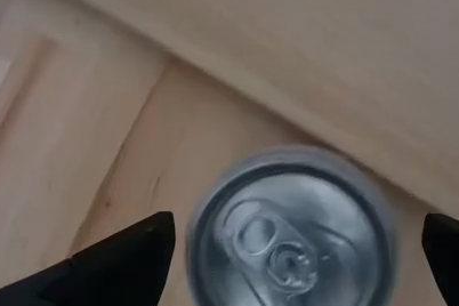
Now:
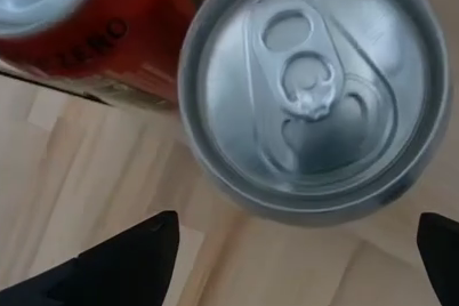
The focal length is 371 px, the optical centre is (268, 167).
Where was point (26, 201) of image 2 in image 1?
out of view
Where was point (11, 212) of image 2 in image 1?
out of view
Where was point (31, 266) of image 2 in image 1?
out of view
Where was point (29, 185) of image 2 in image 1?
out of view
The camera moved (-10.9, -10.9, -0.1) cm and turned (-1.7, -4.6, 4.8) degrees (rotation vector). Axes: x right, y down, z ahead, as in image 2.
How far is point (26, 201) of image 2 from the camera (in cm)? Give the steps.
Match in image 1: out of view, so can't triangulate
Depth by eye ≈ 26.1 cm
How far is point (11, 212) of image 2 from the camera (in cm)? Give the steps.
Match in image 1: out of view, so can't triangulate
Depth by eye ≈ 26.3 cm
